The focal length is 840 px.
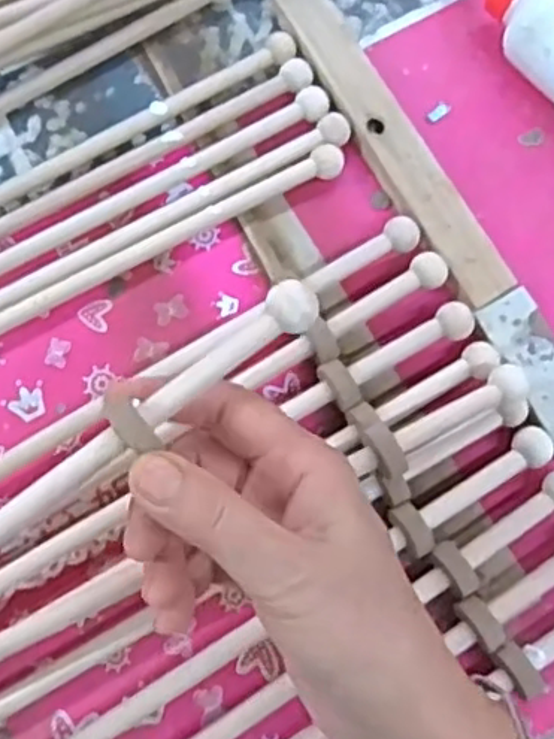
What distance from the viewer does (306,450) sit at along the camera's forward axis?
0.31 meters

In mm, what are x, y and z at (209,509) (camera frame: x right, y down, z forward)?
(-23, 46, 284)

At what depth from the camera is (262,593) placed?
28.5 centimetres

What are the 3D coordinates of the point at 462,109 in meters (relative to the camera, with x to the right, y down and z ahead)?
(0.106, -0.149, 0.476)

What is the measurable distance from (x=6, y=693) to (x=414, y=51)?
0.40 m

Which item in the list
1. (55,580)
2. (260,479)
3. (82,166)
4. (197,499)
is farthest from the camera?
(82,166)

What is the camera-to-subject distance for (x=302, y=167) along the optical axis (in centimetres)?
44.8

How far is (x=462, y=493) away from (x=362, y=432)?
0.198ft

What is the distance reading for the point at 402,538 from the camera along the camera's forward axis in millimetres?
412

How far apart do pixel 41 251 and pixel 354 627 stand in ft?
0.84

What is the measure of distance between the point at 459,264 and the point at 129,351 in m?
0.18

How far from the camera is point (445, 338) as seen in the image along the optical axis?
43.8 cm

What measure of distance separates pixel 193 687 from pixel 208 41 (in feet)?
1.12

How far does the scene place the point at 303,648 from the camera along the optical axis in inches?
11.37

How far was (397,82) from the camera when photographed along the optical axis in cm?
47.5

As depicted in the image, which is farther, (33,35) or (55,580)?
(33,35)

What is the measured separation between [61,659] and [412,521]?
0.575 feet

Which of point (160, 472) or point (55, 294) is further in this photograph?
point (55, 294)

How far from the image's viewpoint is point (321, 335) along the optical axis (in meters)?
0.42

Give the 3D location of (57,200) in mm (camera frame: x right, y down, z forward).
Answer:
(-119, -91, 443)

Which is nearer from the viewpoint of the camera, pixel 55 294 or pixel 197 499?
pixel 197 499

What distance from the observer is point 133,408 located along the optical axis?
0.30m

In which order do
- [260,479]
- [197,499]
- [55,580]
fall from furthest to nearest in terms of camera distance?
[55,580]
[260,479]
[197,499]
